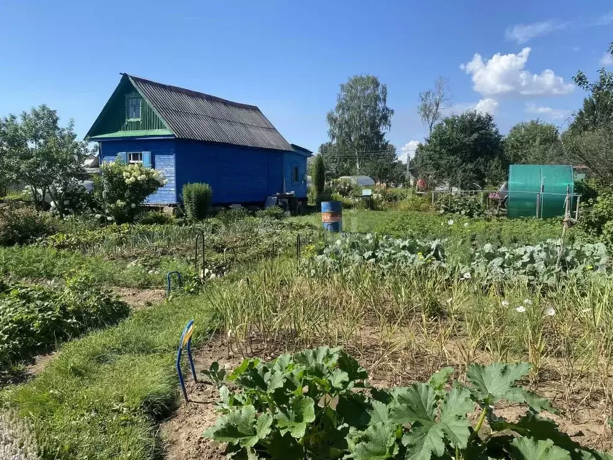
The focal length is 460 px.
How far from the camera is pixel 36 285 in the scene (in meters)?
4.75

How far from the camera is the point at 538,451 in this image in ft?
5.24

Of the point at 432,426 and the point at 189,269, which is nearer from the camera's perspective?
the point at 432,426

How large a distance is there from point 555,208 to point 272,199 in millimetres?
9668

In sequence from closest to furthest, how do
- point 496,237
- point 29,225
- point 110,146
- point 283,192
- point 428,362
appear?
point 428,362, point 496,237, point 29,225, point 110,146, point 283,192

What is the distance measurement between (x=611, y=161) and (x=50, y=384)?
1428 centimetres

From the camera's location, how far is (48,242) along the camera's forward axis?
8.64m

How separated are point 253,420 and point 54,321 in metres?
2.98

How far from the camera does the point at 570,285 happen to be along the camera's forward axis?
157 inches

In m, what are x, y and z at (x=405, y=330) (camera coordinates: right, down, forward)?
(0.80, 0.81, 3.73)

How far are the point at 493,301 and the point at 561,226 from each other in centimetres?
780

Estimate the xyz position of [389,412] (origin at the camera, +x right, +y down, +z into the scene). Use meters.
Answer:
(0.32, 0.70, 1.77)

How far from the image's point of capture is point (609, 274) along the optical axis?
426 cm

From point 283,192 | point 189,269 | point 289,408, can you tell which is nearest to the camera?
point 289,408

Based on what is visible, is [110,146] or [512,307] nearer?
[512,307]

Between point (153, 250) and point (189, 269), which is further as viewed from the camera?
point (153, 250)

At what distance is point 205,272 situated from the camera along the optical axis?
20.0 ft

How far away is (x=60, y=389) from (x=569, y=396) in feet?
9.91

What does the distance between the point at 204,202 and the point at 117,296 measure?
900 cm

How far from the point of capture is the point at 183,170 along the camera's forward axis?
49.7 ft

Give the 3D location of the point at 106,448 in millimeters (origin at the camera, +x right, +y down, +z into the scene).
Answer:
(-981, 1069, 2261)

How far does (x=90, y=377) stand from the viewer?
3.08 meters

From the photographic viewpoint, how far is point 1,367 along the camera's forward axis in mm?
3348
